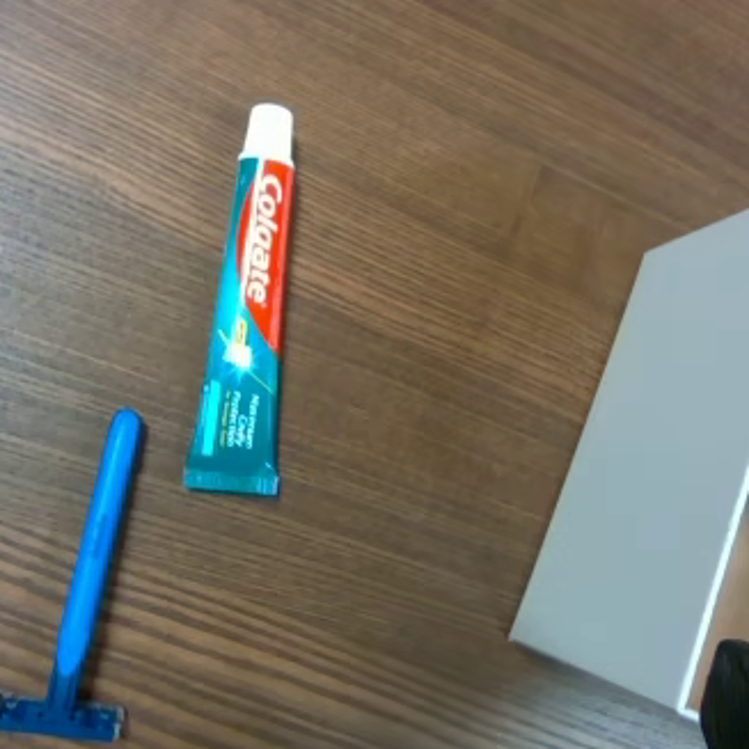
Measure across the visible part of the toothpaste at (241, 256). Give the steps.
Physical size ~ 13.5 cm
Endpoints: (231, 490), (248, 126)
Size in pixels = sqrt((248 - 231)**2 + (490 - 126)**2) = 364 px
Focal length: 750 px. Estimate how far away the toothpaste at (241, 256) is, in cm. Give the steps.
Distance from the camera = focal length * physical size / size in pixels = 750 * 13.5 / 364 = 27.8 cm
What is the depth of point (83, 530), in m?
0.263
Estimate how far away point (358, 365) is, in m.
0.297
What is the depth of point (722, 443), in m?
0.235
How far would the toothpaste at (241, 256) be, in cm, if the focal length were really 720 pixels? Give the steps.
Distance from the camera = focal length * physical size / size in pixels = 720 * 13.5 / 364 = 26.7 cm
